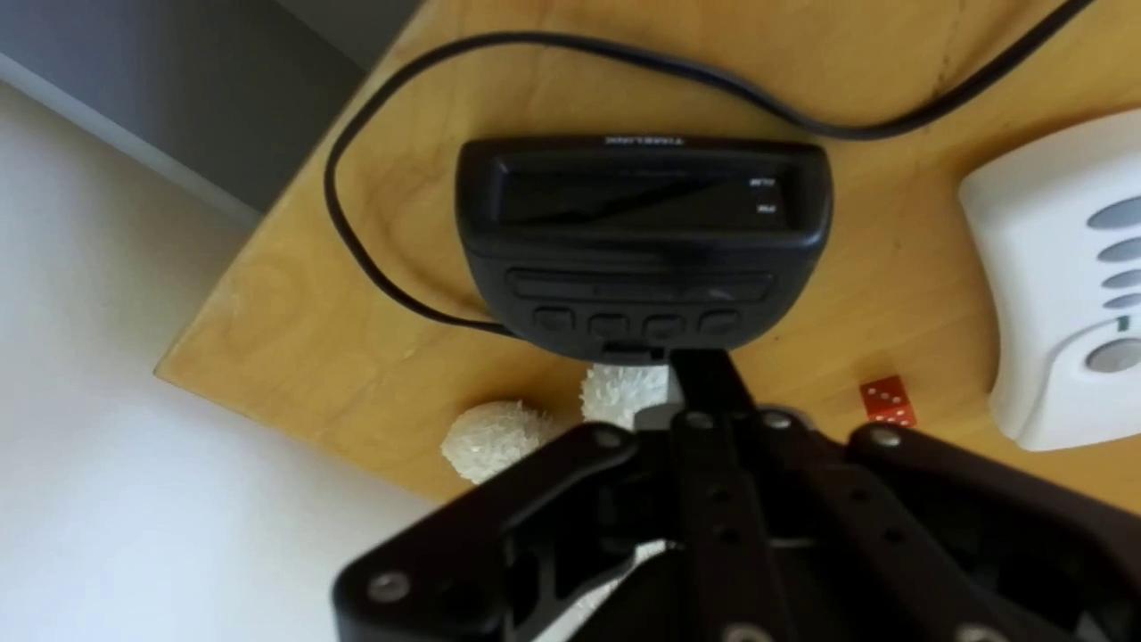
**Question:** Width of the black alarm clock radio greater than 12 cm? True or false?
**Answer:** False.

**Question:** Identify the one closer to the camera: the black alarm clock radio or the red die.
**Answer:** black alarm clock radio

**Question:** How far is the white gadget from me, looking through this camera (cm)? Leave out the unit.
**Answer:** 17.6

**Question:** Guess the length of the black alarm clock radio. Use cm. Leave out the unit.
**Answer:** 9.0

